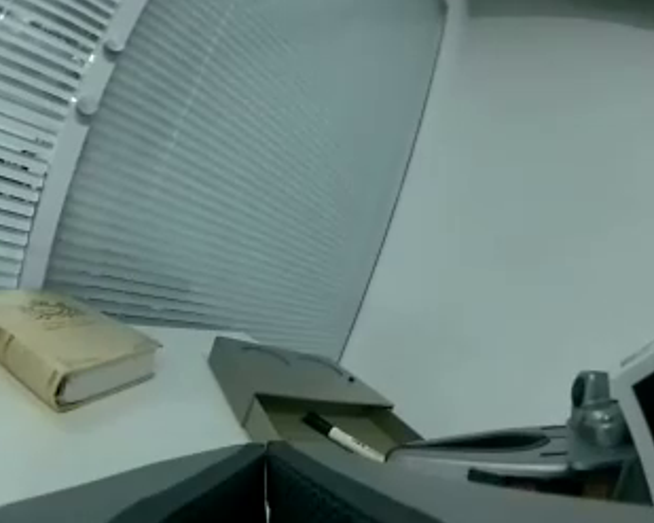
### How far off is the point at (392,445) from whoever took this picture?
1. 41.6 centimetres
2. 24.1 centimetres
1

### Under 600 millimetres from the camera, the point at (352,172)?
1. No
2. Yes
1

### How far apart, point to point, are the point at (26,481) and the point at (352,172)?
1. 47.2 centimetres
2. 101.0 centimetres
2

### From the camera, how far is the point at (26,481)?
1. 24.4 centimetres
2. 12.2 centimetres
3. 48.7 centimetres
2

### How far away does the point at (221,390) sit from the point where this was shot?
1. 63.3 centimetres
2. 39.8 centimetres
2

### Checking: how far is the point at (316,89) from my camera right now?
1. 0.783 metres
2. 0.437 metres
1

